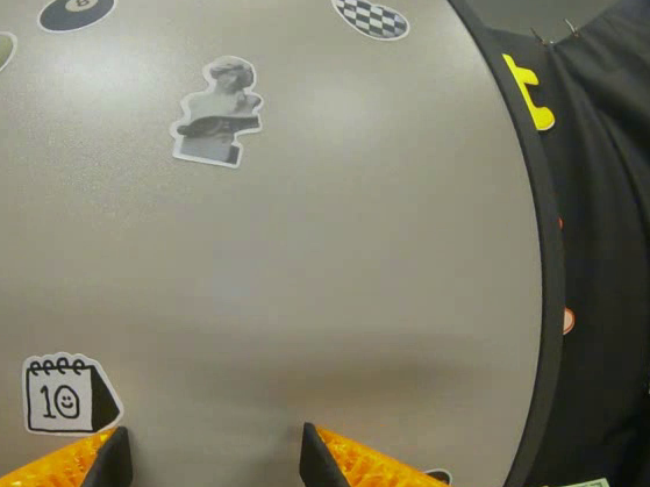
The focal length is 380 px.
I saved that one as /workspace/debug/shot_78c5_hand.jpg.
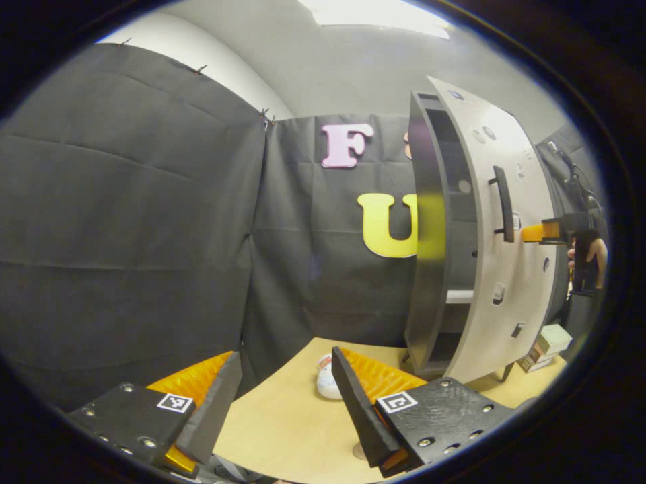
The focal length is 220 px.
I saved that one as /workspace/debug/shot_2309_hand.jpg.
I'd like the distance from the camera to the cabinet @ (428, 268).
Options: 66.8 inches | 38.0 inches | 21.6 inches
21.6 inches
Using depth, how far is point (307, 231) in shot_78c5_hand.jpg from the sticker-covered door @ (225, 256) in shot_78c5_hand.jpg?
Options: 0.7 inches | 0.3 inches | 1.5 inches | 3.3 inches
1.5 inches
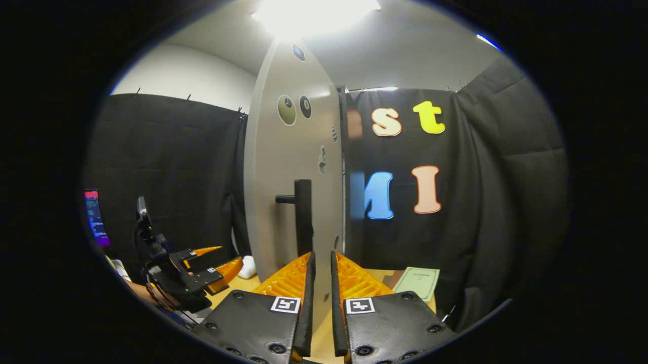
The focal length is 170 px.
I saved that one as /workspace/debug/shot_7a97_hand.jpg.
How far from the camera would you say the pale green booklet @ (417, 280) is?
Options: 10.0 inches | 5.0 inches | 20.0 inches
20.0 inches
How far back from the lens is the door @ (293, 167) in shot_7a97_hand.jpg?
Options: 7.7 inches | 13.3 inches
7.7 inches
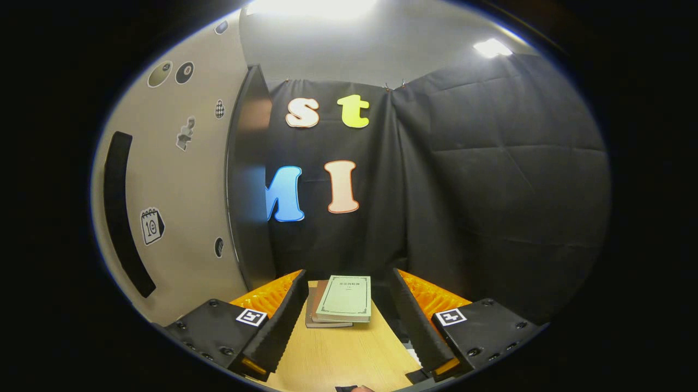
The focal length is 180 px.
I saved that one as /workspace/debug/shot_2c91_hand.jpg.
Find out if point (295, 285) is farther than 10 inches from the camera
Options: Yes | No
No
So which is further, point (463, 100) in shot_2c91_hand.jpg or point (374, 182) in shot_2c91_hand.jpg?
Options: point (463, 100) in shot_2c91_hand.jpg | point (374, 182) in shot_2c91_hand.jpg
point (374, 182) in shot_2c91_hand.jpg
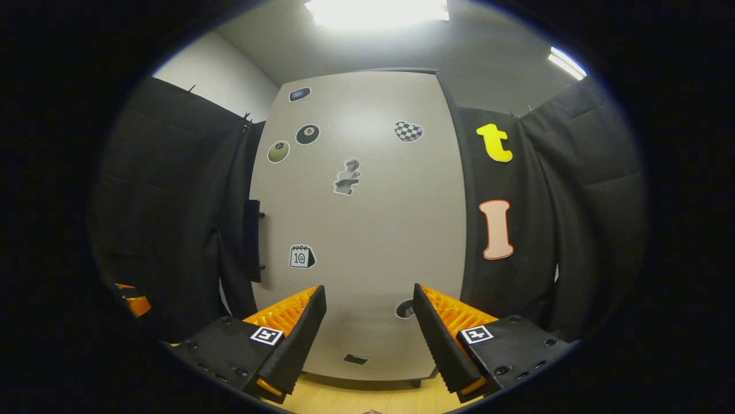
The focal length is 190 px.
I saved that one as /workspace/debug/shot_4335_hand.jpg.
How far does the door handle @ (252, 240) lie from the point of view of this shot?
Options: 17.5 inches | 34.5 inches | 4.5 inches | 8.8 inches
8.8 inches
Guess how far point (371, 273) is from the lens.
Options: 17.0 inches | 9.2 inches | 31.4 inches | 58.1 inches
9.2 inches
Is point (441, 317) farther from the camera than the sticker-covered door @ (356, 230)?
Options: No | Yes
No
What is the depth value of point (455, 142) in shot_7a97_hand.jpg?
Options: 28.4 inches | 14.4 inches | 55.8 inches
28.4 inches
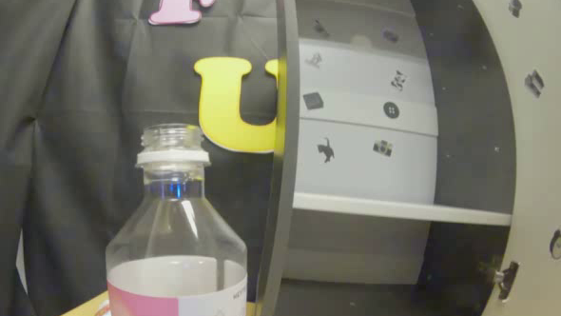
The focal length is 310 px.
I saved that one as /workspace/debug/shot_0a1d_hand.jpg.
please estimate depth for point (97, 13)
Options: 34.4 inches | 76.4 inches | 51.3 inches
34.4 inches
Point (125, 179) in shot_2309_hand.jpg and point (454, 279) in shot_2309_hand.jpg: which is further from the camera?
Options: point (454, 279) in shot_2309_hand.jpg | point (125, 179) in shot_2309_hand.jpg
point (454, 279) in shot_2309_hand.jpg
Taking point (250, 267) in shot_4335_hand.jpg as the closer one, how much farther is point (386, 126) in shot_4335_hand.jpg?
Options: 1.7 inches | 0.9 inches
1.7 inches
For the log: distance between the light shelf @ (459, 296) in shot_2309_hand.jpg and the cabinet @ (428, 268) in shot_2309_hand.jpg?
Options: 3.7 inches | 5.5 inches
5.5 inches
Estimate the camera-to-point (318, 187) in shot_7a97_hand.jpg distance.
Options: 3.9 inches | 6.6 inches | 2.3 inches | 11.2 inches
11.2 inches
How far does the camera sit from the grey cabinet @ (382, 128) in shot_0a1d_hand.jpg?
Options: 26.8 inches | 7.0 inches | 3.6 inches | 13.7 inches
26.8 inches
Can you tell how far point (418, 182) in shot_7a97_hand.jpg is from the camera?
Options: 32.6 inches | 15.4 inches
32.6 inches
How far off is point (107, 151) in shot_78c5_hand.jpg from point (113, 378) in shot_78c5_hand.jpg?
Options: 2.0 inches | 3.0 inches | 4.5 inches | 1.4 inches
4.5 inches
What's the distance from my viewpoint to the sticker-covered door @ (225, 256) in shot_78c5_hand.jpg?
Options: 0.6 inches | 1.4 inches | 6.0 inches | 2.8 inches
6.0 inches
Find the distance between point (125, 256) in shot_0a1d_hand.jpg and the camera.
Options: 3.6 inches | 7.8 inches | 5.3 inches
3.6 inches
